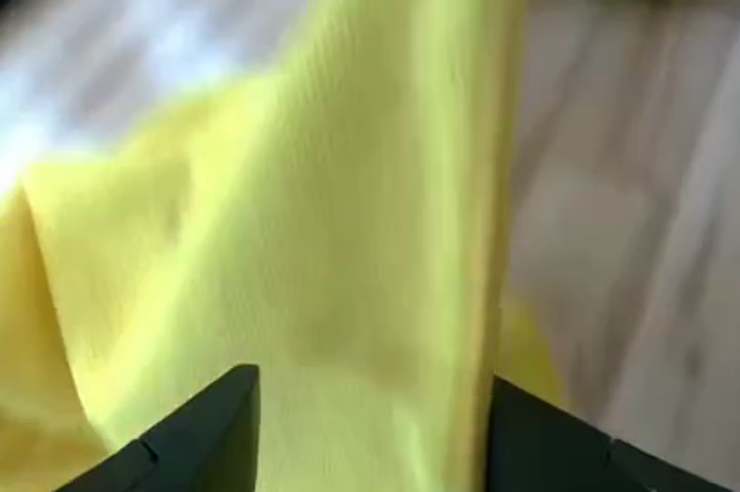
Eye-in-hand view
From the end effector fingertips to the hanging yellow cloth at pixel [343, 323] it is 34 millimetres.
